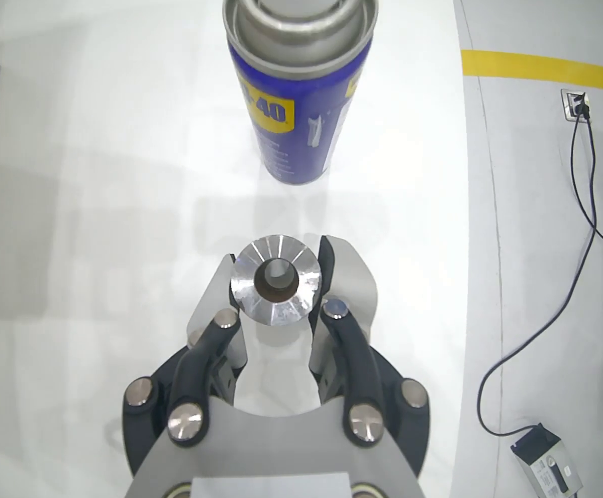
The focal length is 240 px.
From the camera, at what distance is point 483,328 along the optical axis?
0.741 m

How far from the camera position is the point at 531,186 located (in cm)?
73.9

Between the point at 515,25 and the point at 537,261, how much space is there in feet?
2.670

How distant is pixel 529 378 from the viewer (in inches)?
28.38

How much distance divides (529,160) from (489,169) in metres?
0.135

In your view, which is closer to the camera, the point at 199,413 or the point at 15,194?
the point at 199,413

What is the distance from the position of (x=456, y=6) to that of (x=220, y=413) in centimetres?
123.9

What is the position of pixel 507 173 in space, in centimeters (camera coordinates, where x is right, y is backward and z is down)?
(63.1, -74.4, -22.6)

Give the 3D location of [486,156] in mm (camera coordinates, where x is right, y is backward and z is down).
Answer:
(566, -746, -278)

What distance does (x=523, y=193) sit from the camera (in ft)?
2.423

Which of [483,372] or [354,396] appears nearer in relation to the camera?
[354,396]

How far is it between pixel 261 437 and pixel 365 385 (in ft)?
0.100

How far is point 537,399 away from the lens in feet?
2.361

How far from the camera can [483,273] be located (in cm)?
74.2

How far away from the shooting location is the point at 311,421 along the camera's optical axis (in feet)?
0.213

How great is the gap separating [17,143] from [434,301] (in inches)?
15.08

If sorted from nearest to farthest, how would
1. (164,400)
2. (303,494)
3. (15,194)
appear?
(303,494) → (164,400) → (15,194)

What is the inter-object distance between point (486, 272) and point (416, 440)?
0.855 metres

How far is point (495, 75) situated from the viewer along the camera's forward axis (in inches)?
29.86

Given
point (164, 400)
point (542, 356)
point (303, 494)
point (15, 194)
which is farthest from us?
point (542, 356)

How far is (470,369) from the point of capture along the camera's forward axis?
0.736m

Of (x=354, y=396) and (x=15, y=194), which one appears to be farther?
(x=15, y=194)

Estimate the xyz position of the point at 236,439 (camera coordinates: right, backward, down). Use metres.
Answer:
(-0.017, -0.060, 0.049)
